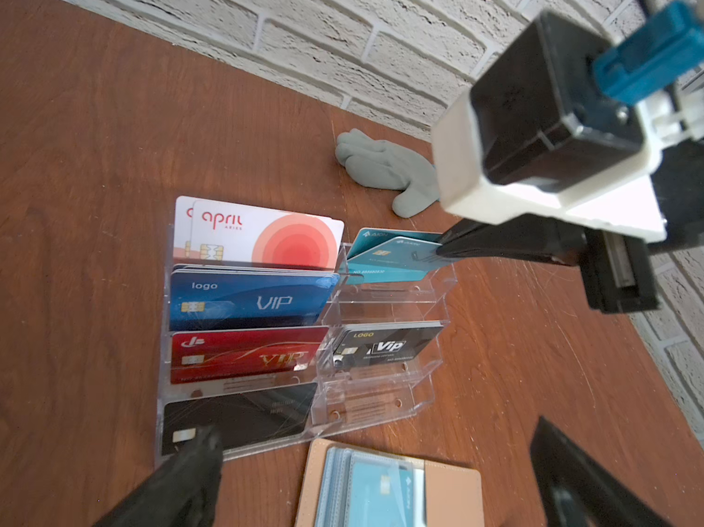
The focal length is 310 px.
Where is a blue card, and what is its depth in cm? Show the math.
Location: (217, 300)
Endpoints: (170, 299), (326, 303)
Size in pixels = sqrt((326 - 170)^2 + (303 - 299)^2) = 156 px
Physical size: about 8.8 cm
Depth = focal length * physical size / size in pixels = 310 * 8.8 / 156 = 17.5 cm
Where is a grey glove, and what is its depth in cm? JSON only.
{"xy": [382, 164], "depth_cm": 42.4}
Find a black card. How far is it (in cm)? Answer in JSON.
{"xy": [263, 415], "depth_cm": 20.1}
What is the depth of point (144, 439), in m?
0.193
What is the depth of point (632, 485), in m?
0.389
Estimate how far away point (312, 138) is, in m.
0.412
